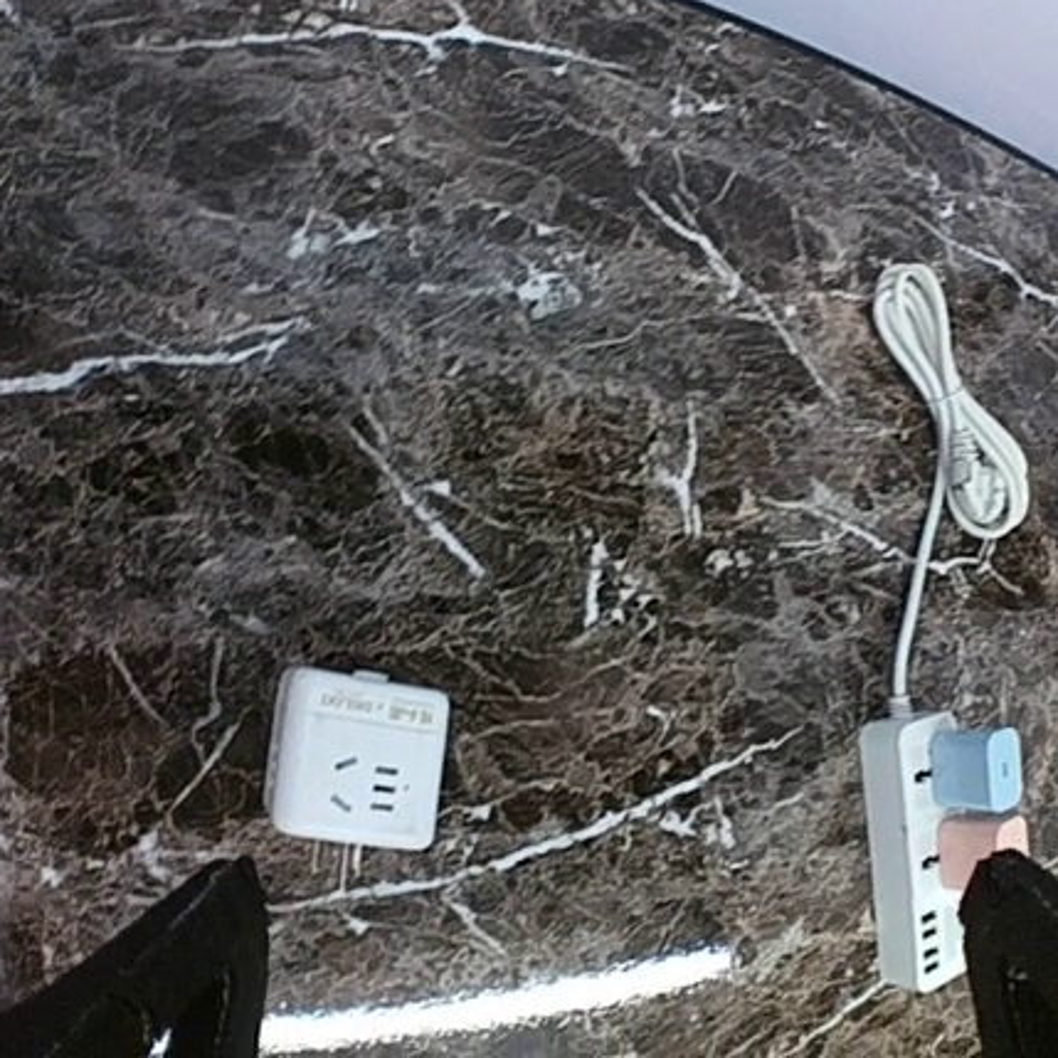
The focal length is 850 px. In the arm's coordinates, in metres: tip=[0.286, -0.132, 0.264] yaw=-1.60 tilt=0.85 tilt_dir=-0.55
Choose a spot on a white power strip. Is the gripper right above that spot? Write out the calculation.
White power strip: at (918, 933)
Where the gripper would land: (335, 786)
Offset right in the picture ≈ 0.302 m
Offset up in the picture ≈ -0.105 m
Picture right, in the arm's axes = (cos(yaw), sin(yaw)) = (cos(-1.60), sin(-1.60)) = (-0.029, -1.000)
Picture up, in the arm's axes = (-sin(yaw), cos(yaw)) = (1.000, -0.029)
Move = offset right · picture right + offset up · picture up = 0.302 · (-0.029, -1.000) + (-0.105) · (1.000, -0.029) = (-0.114, -0.299) m
Target = tip + move = (0.286, -0.132) + (-0.114, -0.299) = (0.172, -0.431) m
Distance to move = √((-0.114)² + (-0.299)²) = 0.320 m
Lined up (within 0.02 m)? 0.320 ≥ 0.02, so no
